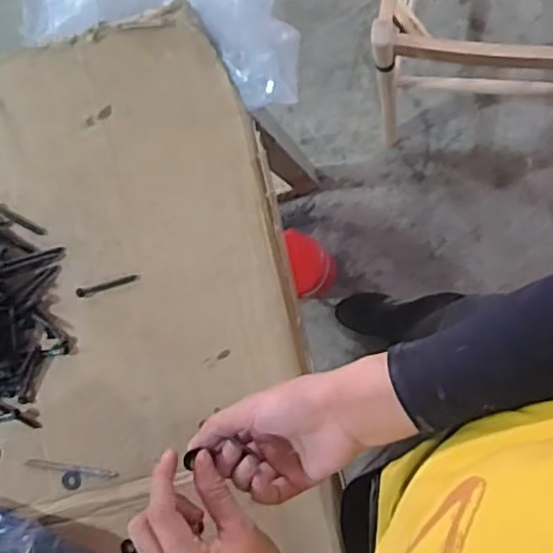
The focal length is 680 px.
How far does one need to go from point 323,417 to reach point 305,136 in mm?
1092

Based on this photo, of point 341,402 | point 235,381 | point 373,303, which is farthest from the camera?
point 373,303

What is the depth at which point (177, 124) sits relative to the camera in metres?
0.684

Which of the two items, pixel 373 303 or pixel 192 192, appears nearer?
pixel 192 192

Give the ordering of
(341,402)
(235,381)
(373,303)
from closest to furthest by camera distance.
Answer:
(341,402) < (235,381) < (373,303)

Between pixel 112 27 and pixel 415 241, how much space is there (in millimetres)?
883

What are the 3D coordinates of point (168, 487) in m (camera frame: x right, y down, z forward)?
(-0.071, 0.143, 0.472)

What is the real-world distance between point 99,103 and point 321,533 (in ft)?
1.554

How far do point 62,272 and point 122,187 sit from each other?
0.350ft

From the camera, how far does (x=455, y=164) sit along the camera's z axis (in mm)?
1410

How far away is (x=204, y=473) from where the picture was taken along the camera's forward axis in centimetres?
48.9

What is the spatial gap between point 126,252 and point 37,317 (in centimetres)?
11.1

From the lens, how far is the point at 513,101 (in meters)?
1.376

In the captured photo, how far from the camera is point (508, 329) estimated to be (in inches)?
15.59

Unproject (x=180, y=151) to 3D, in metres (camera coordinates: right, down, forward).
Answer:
(-0.092, -0.126, 0.687)

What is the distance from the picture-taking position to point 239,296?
0.668m

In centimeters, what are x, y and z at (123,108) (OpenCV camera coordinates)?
(-15.1, -17.1, 70.0)

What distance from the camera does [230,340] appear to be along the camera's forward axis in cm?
67.1

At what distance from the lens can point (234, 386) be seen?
26.20 inches

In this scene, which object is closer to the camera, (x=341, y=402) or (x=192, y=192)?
(x=341, y=402)

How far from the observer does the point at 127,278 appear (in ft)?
2.276

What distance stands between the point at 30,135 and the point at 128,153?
107mm
